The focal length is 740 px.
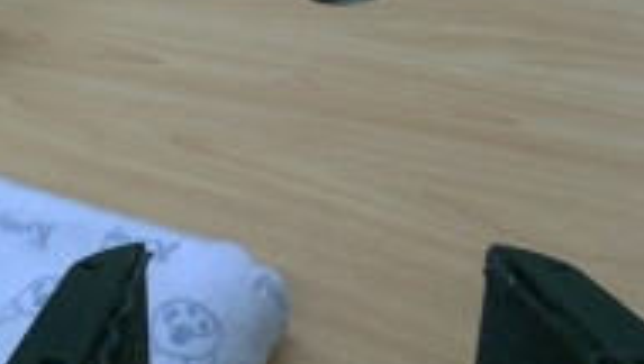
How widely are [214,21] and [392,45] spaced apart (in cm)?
9.8

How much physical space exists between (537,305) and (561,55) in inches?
12.11

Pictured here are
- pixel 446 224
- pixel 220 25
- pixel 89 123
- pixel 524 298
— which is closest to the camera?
pixel 524 298

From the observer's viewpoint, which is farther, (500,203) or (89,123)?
(89,123)

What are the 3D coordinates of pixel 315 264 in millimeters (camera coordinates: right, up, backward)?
(-3, -31, -272)

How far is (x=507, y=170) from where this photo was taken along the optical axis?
0.310 m

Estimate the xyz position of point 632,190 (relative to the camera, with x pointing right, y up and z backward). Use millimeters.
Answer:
(121, -4, -301)

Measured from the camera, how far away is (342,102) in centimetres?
34.7

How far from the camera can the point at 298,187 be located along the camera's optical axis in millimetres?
304

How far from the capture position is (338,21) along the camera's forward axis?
0.399m

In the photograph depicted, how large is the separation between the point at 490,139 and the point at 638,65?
92mm

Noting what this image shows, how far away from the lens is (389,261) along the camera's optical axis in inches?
10.76

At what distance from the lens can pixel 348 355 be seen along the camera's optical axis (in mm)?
242

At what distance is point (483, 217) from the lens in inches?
11.41

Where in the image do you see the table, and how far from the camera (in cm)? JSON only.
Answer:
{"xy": [551, 102], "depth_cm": 34.4}

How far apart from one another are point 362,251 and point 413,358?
1.99 inches

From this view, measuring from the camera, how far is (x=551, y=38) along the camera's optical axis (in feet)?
1.255

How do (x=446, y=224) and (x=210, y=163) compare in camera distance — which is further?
(x=210, y=163)
